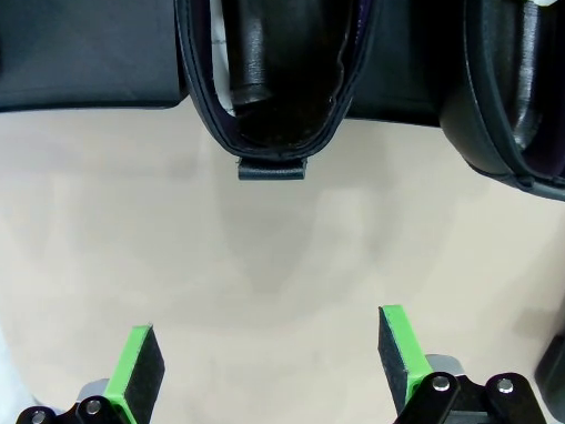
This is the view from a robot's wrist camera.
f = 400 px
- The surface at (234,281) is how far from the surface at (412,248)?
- They're about 150 mm apart.
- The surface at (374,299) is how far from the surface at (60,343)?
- They're about 325 mm apart.
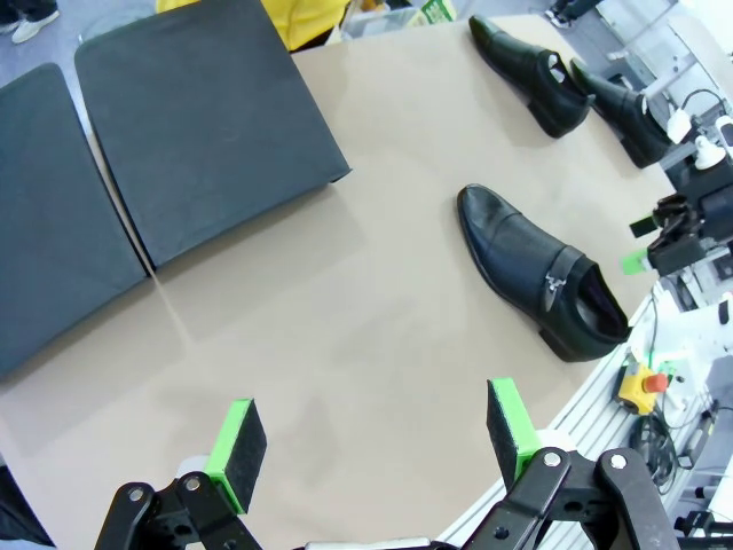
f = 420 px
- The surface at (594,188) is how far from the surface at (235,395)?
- They're about 636 mm apart.
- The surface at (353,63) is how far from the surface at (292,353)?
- They're about 411 mm apart.
